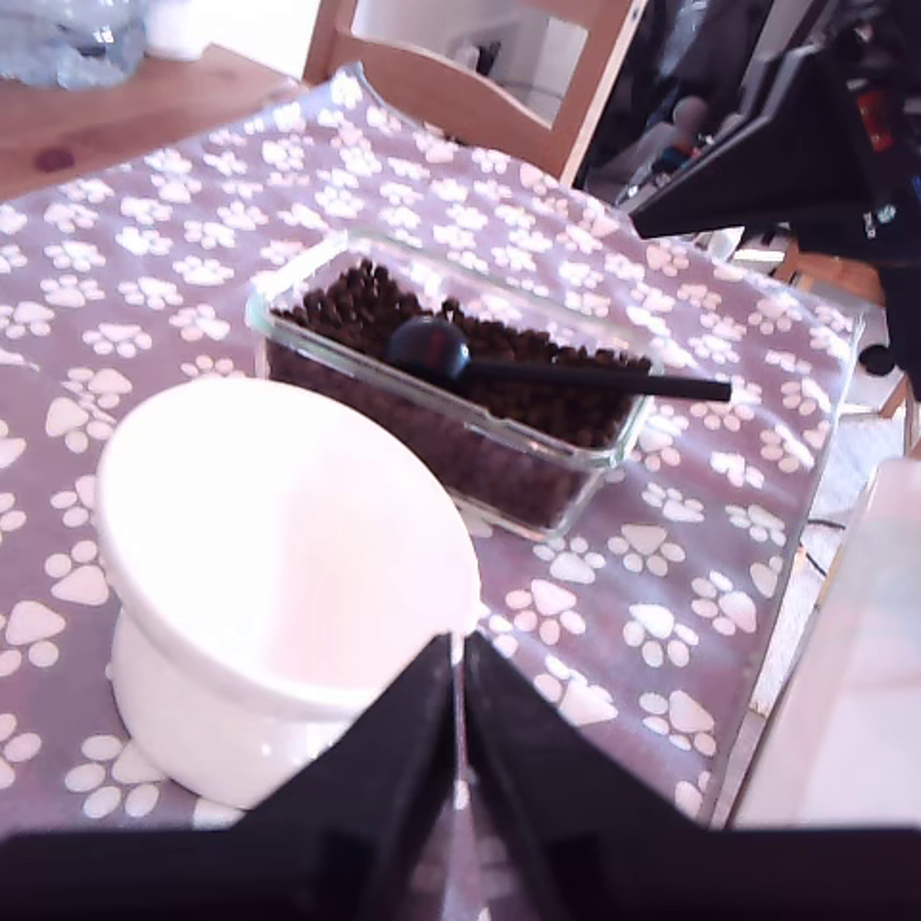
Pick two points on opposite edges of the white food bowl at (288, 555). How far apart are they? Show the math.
Actual size ≈ 13.1 cm
Edges: (111, 675), (398, 441)
Size in pixels = sqrt((398 - 111)^2 + (675 - 441)^2) = 370 px
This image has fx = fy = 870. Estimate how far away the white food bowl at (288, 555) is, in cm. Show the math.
Distance = focal length * actual size / size in pixels = 870 * 13.1 / 370 = 30.8 cm
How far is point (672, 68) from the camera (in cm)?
206.2
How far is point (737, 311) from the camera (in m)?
0.623
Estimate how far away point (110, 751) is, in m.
0.285
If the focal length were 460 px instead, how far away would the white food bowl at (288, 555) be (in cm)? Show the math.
Distance = focal length * actual size / size in pixels = 460 * 13.1 / 370 = 16.3 cm
